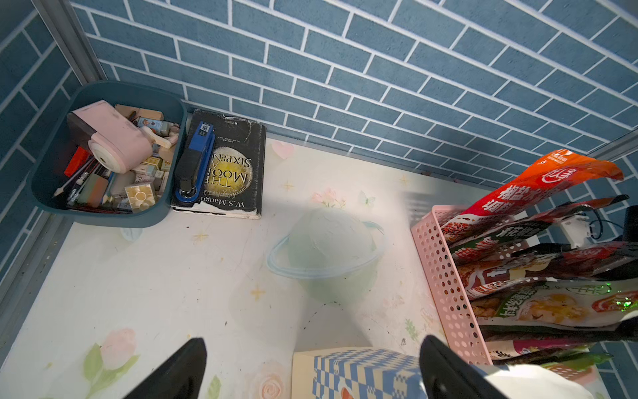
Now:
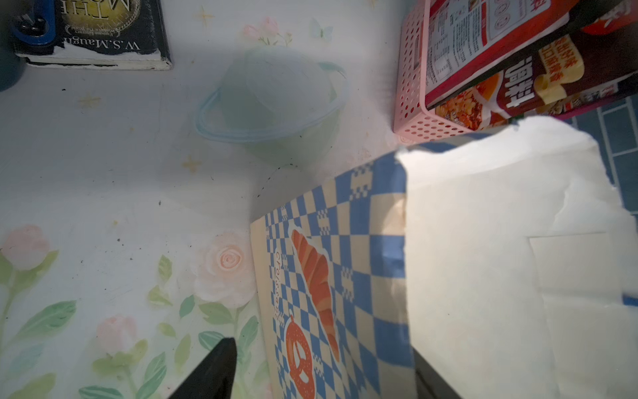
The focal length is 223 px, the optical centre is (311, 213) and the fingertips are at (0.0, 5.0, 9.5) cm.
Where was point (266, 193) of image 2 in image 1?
[311, 326]
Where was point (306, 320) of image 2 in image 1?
out of view
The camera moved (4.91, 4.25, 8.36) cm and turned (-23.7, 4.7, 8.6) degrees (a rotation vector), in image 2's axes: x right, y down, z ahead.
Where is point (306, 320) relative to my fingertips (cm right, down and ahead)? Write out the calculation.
Match in image 1: out of view, so can't triangulate
Depth by eye ≈ 12.9 cm
Right of the camera ≈ -0.3 cm
Down from the camera ≈ 5.8 cm
Offset = (right, down, depth) − fingertips = (-0.3, 5.8, 12.9) − (0.0, 5.0, 9.5) = (-0.3, 0.8, 3.4) cm
If I closed now, would that point be between the fingertips? no
